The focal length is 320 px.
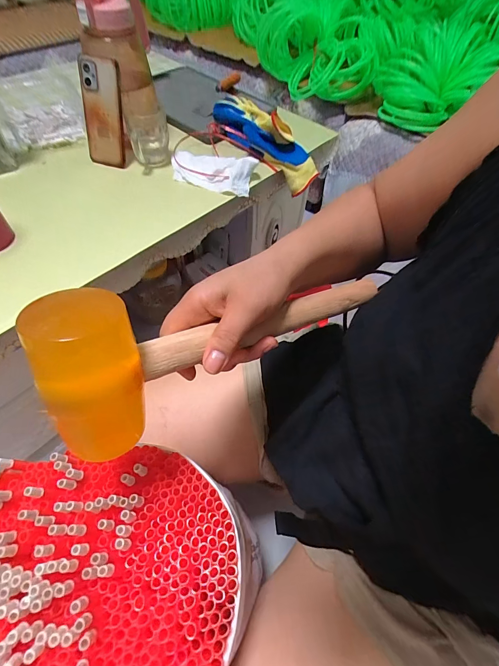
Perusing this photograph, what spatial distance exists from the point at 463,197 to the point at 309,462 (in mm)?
286

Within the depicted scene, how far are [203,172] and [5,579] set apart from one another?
2.095ft

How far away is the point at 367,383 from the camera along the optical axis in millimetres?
295

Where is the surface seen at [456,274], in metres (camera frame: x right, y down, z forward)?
(0.149, -0.042, 0.230)

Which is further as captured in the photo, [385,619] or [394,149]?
[394,149]

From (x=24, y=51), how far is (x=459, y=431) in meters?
1.81

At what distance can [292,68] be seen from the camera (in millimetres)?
1245

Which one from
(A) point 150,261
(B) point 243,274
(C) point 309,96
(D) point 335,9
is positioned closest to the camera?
(B) point 243,274

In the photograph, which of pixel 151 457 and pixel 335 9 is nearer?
pixel 151 457

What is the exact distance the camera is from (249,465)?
435 mm

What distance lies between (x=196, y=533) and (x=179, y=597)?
0.147 ft

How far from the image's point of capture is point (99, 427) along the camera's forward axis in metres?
0.21

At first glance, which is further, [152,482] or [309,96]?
[309,96]

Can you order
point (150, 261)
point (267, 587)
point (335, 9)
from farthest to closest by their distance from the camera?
point (335, 9) > point (150, 261) > point (267, 587)

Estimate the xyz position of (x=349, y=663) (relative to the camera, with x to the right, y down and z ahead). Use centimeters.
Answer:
(8.5, 28.4, 27.3)

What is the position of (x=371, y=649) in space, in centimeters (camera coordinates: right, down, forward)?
(10.8, 27.9, 28.1)

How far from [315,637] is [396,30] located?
1667 mm

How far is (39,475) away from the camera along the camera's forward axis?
0.30 m

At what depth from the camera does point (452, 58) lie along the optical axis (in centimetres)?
96.9

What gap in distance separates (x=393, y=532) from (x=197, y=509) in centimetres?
17.0

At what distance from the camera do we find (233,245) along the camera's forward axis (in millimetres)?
955

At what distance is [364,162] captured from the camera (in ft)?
3.44

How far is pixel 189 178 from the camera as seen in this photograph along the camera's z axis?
628mm
